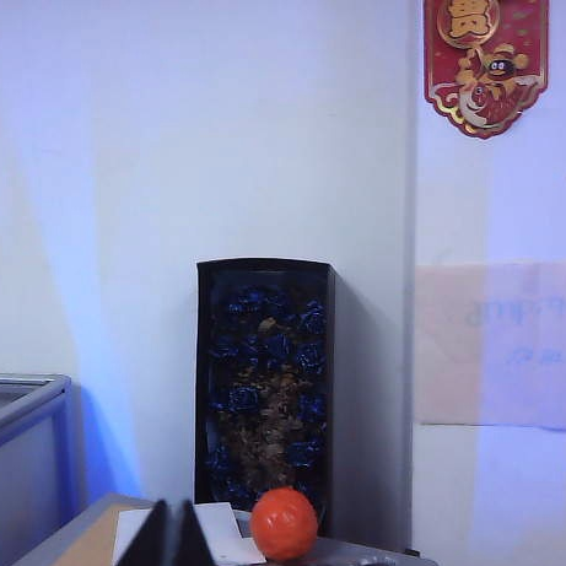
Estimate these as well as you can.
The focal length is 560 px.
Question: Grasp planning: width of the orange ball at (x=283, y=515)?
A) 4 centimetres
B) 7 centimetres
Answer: B

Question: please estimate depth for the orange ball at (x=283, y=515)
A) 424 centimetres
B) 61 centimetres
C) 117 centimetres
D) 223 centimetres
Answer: B

